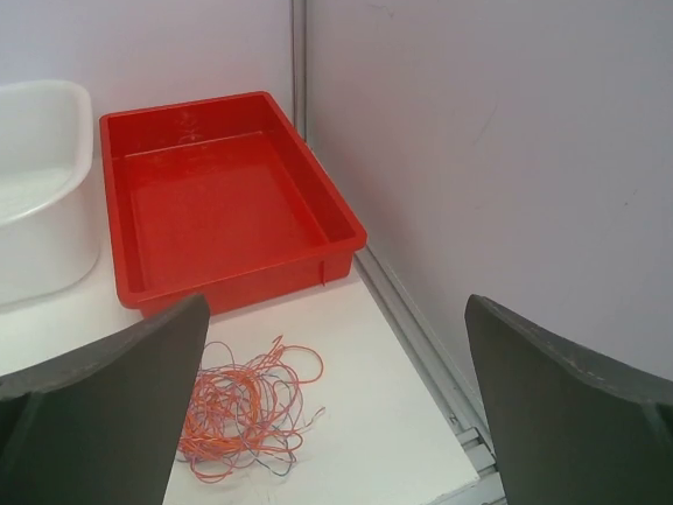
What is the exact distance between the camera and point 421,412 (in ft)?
1.633

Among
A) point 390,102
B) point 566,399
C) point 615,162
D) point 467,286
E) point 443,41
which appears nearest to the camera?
point 566,399

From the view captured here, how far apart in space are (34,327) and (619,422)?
63.4 cm

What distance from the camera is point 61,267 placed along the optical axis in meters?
0.551

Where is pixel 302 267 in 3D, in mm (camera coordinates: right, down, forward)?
(-41, 16, 564)

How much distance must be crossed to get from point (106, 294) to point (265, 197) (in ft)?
0.920

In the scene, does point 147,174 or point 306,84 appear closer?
point 147,174

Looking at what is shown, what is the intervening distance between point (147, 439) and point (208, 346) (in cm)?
45.7

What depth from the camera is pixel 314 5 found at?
2.406 ft

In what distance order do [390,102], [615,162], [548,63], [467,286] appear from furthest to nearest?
[390,102] → [467,286] → [548,63] → [615,162]

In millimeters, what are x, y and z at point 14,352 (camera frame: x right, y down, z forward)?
(-371, 115, 522)

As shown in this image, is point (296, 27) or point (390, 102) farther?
point (296, 27)

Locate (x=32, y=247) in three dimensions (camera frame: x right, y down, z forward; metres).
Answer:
(-0.341, -0.006, 0.508)

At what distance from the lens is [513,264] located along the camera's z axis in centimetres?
43.4

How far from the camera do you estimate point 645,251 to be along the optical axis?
305 millimetres

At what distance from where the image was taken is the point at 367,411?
1.633ft

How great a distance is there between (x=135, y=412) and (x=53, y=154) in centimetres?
79.6

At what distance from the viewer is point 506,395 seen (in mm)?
114

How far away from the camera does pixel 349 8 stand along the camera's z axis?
24.70 inches

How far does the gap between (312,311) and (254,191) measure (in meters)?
0.263

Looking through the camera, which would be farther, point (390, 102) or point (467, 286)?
point (390, 102)

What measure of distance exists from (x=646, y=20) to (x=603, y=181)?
102 millimetres

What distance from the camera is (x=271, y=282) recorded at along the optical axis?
0.560 m
